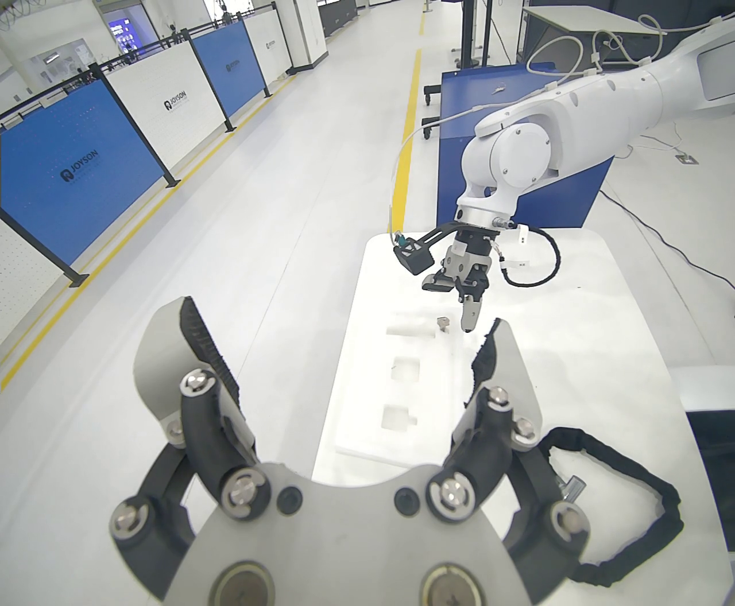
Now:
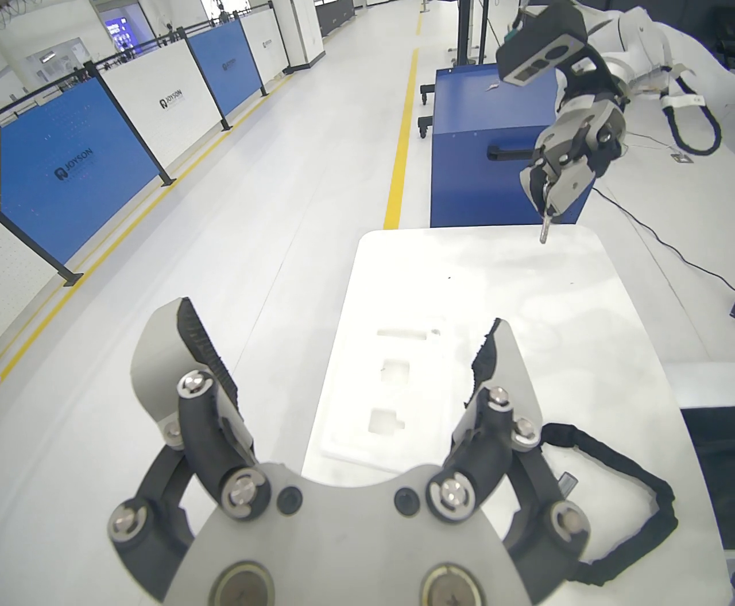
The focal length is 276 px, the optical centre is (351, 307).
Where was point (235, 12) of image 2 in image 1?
[238, 14]
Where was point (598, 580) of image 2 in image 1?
[605, 581]
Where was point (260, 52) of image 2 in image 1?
[263, 53]
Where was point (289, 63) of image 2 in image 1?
[292, 64]
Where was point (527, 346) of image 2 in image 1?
[535, 349]
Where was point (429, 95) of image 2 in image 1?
[433, 96]
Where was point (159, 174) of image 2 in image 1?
[164, 176]
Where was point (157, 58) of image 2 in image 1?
[161, 59]
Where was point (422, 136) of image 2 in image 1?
[426, 137]
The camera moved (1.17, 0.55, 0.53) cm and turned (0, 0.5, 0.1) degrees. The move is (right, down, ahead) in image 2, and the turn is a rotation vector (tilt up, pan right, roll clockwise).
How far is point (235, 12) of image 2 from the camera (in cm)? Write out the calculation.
In image 1: (238, 14)
Lens distortion: too large to triangulate
Depth ≈ 366.2 cm
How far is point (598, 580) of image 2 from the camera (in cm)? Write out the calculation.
In image 1: (605, 581)
Lens distortion: too large to triangulate
Depth ≈ 27.8 cm
